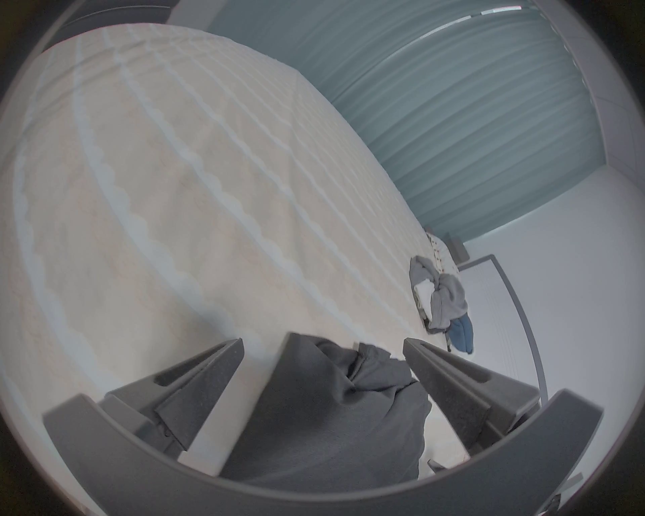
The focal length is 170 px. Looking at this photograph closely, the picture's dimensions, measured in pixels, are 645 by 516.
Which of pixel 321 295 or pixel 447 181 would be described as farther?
pixel 447 181

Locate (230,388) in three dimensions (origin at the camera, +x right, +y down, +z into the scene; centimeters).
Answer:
(-5.9, 8.5, 8.9)

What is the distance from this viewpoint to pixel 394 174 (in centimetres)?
127.2

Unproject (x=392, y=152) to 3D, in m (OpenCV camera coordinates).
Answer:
(0.549, -0.816, 1.162)

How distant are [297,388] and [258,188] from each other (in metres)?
0.189

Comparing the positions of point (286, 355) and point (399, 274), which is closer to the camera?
point (286, 355)

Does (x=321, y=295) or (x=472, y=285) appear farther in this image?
(x=472, y=285)

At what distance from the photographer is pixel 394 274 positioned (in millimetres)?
361

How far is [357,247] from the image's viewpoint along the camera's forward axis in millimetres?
282

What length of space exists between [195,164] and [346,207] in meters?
0.250

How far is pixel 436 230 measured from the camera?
4.969 feet

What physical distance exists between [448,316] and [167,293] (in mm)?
505

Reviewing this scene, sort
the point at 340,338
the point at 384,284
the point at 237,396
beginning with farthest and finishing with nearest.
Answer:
the point at 384,284 > the point at 340,338 > the point at 237,396

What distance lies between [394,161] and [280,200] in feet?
4.503

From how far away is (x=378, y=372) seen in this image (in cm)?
17.3

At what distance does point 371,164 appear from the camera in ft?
2.408

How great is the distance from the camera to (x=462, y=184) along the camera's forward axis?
1125 millimetres

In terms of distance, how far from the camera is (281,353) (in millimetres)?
125

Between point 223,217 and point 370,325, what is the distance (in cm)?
21.4

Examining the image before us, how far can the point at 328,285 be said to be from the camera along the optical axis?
196 millimetres

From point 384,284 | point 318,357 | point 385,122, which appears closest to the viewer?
point 318,357

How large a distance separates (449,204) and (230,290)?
1746 mm

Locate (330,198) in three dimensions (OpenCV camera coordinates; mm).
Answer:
(16, -100, 283)
